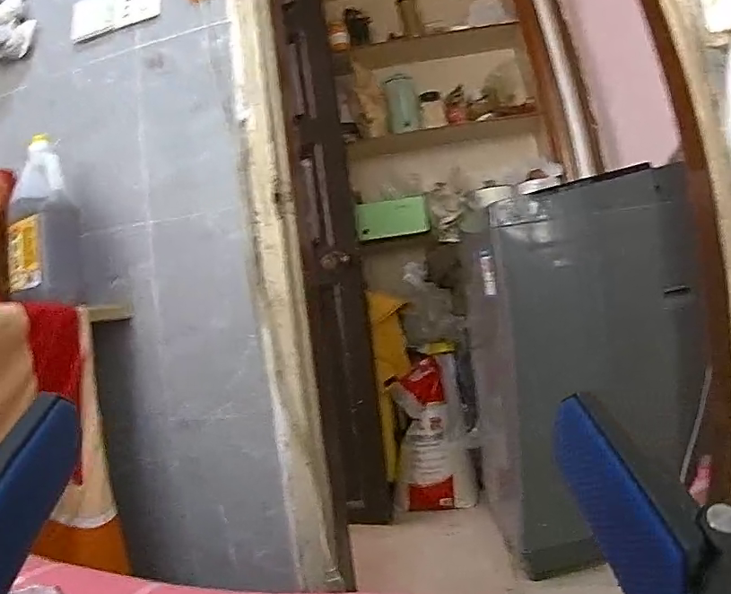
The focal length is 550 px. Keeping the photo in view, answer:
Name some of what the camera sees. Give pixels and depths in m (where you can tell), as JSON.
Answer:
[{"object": "doorway", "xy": [454, 229]}, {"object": "grey appliance", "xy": [597, 354], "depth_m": 1.039}]

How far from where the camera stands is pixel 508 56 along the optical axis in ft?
6.472

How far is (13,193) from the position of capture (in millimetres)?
637

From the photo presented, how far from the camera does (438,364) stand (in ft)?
5.349

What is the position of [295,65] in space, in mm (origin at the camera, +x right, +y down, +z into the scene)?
(-204, -698, 1549)

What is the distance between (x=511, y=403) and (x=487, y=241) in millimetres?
336

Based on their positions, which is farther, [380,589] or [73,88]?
[380,589]

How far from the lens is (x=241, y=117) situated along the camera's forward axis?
2.428 feet

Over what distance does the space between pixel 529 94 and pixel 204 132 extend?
158.7 cm

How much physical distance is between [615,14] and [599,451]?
5.029 feet

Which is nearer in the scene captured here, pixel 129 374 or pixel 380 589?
pixel 129 374

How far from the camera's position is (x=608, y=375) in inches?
40.86

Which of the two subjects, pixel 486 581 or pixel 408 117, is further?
pixel 408 117

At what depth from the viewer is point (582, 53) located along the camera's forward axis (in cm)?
159.8

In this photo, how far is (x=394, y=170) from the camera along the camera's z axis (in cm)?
200.5

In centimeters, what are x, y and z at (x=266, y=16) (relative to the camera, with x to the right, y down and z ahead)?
(-14.9, -43.8, 77.4)

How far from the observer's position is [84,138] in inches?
29.97

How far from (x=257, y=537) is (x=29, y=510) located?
0.750 m
